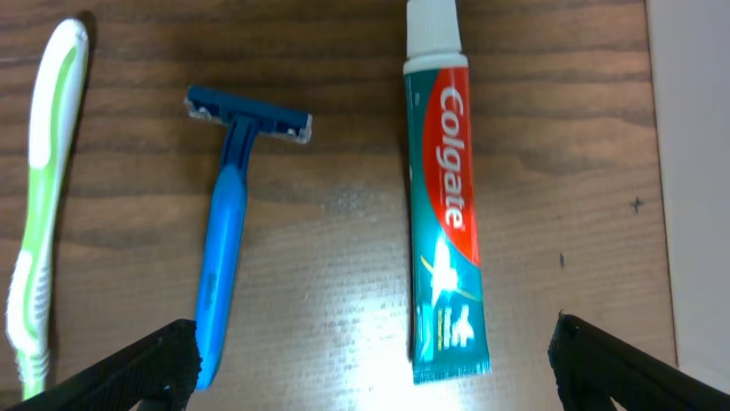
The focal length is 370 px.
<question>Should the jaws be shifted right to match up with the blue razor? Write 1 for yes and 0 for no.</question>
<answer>0</answer>
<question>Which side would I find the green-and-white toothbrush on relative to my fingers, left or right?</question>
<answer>Should be left.</answer>
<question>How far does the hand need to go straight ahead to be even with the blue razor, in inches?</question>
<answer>It's 2.1 inches.</answer>
